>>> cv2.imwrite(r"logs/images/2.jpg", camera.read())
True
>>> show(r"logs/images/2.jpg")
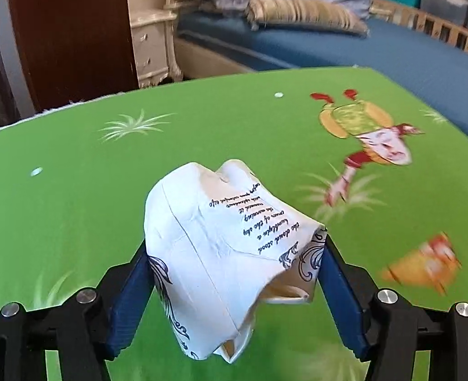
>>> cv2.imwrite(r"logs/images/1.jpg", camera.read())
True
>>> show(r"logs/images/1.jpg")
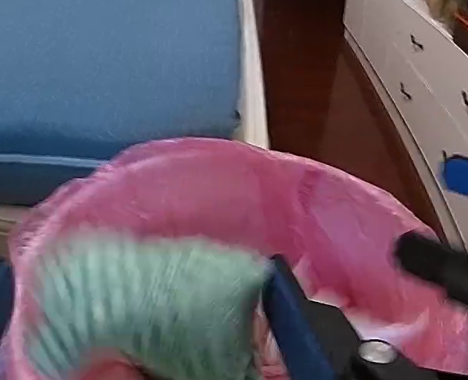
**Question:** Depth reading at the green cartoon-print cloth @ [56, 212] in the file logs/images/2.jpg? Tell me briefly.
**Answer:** Approximately 191mm.

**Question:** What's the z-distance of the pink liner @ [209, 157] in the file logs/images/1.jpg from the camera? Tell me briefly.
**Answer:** That's 287mm.

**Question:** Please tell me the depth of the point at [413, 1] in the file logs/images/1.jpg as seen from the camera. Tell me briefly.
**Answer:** About 1636mm from the camera.

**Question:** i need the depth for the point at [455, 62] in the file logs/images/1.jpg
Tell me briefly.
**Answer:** Approximately 1250mm.

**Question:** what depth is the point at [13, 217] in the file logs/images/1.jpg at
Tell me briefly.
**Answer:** It's roughly 653mm from the lens.

